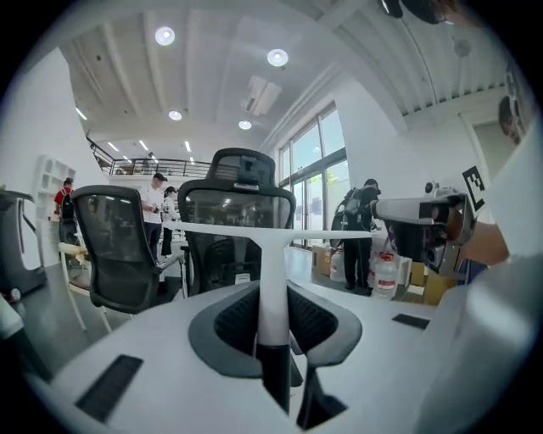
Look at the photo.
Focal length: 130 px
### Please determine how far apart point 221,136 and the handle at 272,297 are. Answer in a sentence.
Measured point to point, point 221,136 and the handle at 272,297 are 6.42 metres apart.

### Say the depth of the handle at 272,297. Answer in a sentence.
From where the picture was taken, the handle at 272,297 is about 0.08 metres away.

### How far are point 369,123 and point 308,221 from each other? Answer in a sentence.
In the real scene, point 369,123 and point 308,221 are separated by 3.03 metres, point to point.

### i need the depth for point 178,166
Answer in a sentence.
The range from the camera to point 178,166 is 4.44 metres.

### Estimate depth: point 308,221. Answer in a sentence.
Point 308,221 sits 3.96 metres from the camera.

